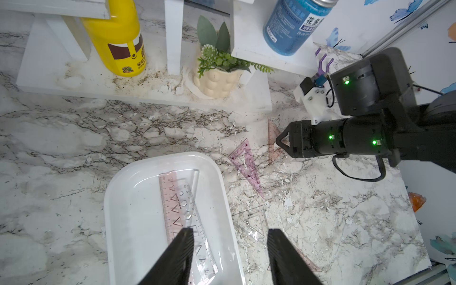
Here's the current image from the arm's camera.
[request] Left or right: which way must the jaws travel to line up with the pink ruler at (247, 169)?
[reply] Right!
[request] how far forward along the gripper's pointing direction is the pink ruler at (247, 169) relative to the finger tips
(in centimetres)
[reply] Roughly 23.3 cm ahead of the tips.
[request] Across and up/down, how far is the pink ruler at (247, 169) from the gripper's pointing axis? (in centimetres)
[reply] Go 4.0 cm right and 11.9 cm down.
